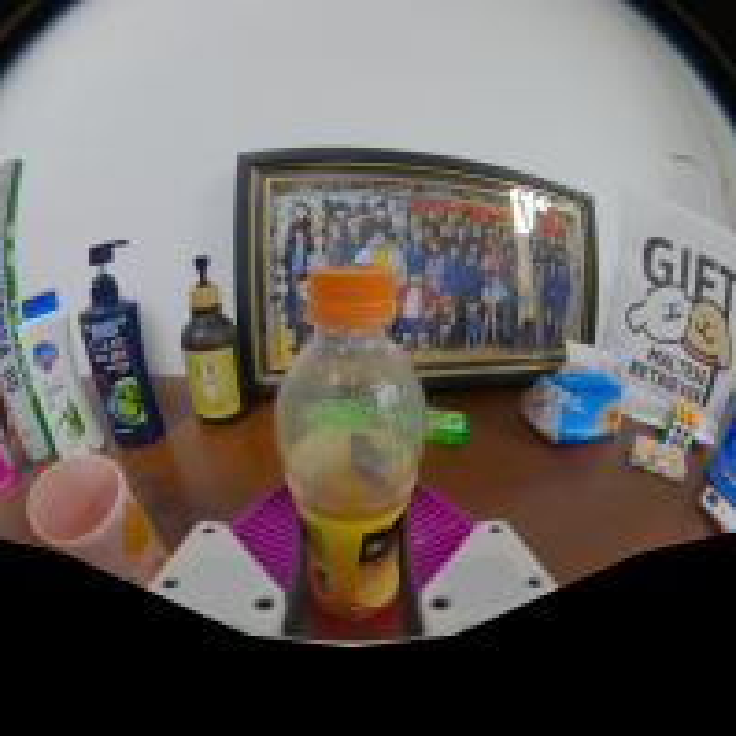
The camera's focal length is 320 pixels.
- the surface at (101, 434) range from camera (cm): 30.1
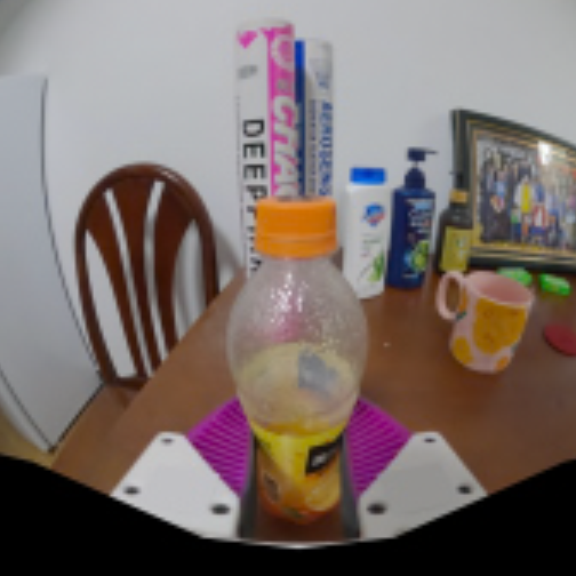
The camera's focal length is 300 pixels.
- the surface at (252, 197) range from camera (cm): 30.8
